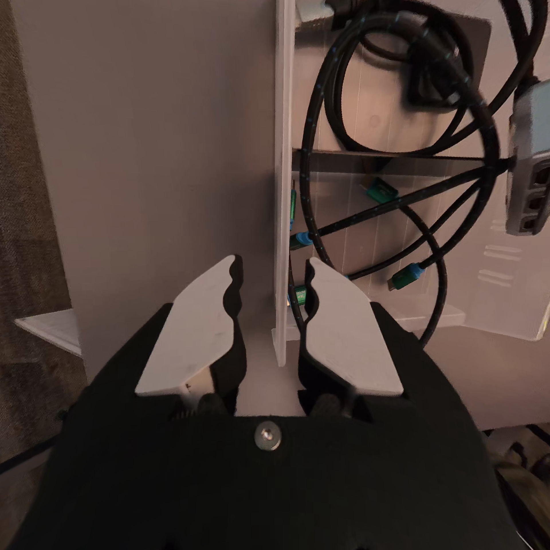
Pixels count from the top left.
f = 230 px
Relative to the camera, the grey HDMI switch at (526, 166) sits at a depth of 11.4 centimetres.
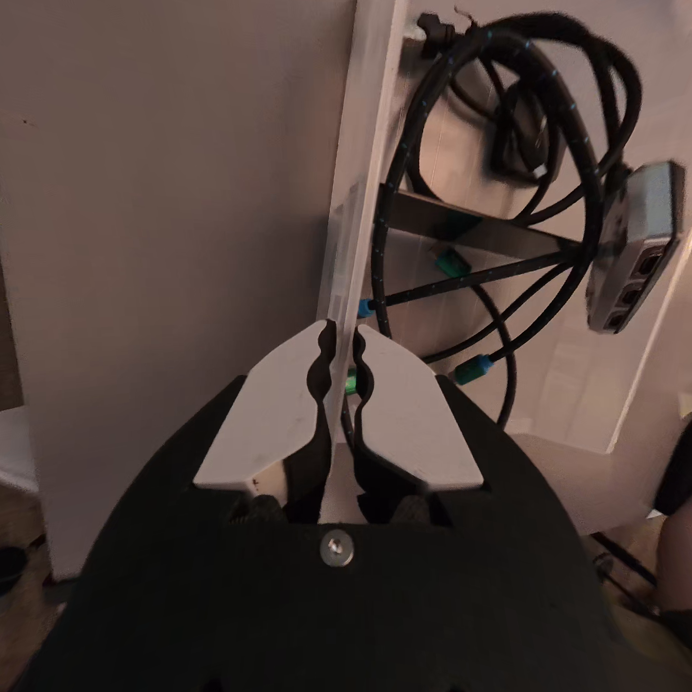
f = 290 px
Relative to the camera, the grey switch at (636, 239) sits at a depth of 12.8 centimetres.
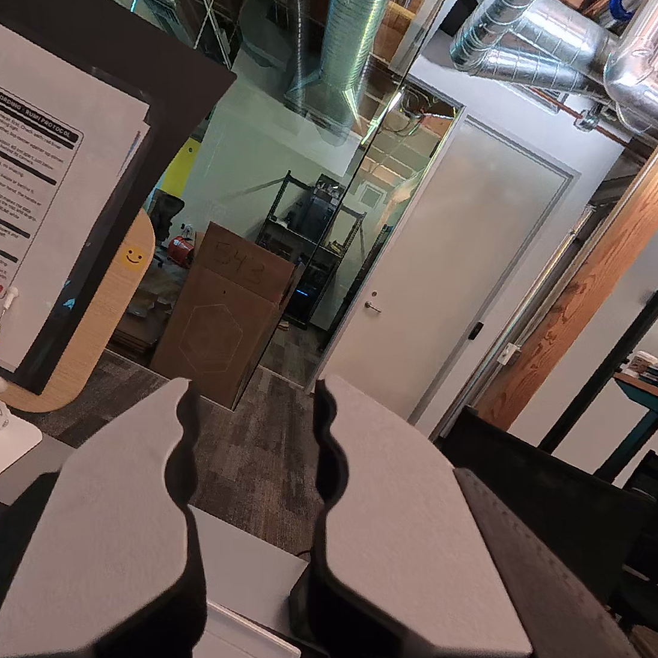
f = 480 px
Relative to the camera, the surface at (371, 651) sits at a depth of 6.3 centimetres.
